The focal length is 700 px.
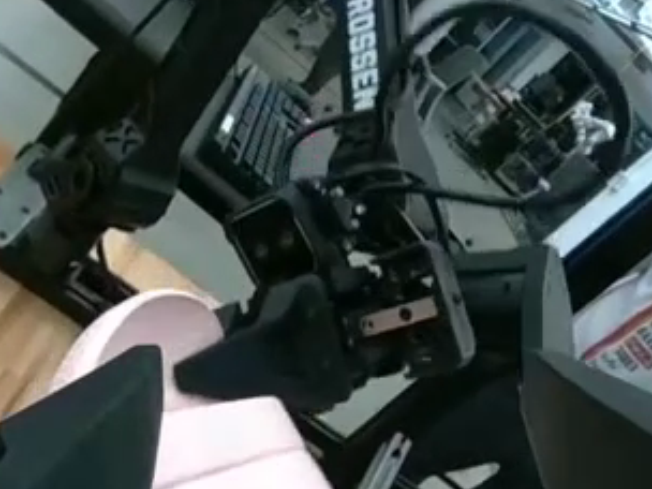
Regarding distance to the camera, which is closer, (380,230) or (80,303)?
(380,230)

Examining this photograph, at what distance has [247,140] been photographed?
0.980 m

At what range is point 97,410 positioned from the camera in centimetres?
7.9

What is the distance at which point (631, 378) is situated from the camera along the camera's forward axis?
1.331m

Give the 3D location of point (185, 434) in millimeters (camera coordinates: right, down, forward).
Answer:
(-44, 59, 211)

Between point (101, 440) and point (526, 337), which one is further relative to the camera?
point (526, 337)

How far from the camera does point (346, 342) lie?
0.318 metres

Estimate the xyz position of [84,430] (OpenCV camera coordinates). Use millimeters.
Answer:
(-26, 20, 74)

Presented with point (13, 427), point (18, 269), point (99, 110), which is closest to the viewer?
point (13, 427)

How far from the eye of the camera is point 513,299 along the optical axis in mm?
372

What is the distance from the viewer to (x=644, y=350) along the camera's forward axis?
1326 millimetres

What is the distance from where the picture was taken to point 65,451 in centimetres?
6.8

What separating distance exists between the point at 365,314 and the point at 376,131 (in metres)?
0.144

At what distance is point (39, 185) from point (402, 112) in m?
0.425

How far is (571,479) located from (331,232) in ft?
0.872

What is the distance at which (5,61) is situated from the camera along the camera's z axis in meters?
2.617

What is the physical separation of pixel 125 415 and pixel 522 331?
30.0cm

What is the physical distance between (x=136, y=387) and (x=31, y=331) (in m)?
0.553

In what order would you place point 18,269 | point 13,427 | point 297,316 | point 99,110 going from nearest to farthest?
point 13,427 < point 297,316 < point 18,269 < point 99,110

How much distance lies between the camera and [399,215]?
0.389 m

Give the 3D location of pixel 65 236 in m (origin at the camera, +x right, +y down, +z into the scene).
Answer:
(-0.234, -0.007, 0.609)

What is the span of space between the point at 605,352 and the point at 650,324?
0.318 ft

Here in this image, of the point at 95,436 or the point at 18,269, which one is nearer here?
the point at 95,436
